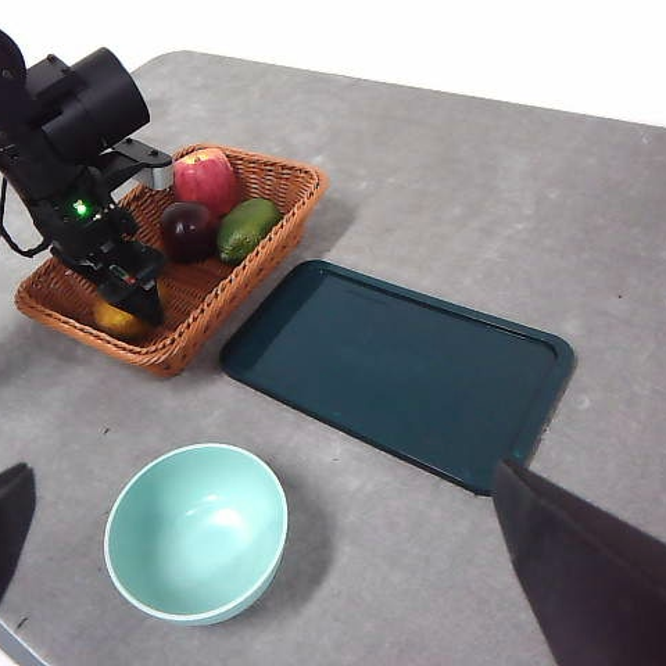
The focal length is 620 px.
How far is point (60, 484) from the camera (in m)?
0.506
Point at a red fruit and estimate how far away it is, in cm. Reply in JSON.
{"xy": [204, 179], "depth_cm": 64.2}
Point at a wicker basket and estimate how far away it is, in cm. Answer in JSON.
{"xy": [50, 305], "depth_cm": 60.0}
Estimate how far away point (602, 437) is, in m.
0.461
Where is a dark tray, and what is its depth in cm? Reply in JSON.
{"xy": [451, 387], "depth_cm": 50.6}
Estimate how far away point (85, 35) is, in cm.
112.5
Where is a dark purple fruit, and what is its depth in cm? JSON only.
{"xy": [189, 228], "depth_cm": 61.2}
